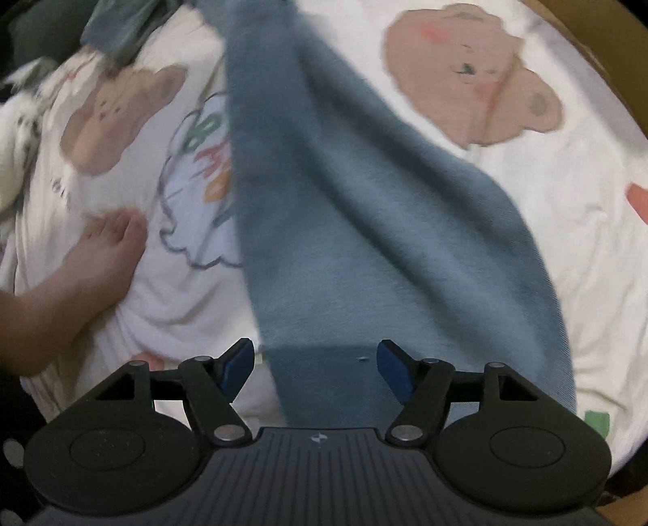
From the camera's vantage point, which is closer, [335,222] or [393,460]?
[393,460]

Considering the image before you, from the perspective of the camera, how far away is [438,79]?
0.217 m

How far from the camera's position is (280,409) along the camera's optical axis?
198 mm

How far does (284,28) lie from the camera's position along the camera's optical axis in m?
0.240

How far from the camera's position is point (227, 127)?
245 mm

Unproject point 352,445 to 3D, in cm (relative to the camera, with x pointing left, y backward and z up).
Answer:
(-0.6, -5.2, -3.5)

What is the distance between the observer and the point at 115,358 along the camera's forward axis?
0.234 meters

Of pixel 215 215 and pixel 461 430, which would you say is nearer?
pixel 461 430

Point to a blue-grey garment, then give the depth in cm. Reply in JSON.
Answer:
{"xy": [364, 211], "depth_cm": 20.4}

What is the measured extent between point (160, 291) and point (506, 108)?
13.74 inches

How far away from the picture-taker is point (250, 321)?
0.700ft

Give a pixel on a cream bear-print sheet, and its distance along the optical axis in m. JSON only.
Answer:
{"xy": [526, 211], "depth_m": 0.193}

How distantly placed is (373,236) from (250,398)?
147 mm

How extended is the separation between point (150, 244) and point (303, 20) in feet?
0.947

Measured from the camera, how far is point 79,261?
0.748 ft

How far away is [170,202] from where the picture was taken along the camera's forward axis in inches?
9.59

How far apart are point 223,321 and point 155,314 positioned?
0.070 meters

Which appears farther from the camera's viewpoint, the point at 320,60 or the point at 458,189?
the point at 320,60

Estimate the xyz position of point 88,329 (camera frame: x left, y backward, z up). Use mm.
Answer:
(248, -243, -63)
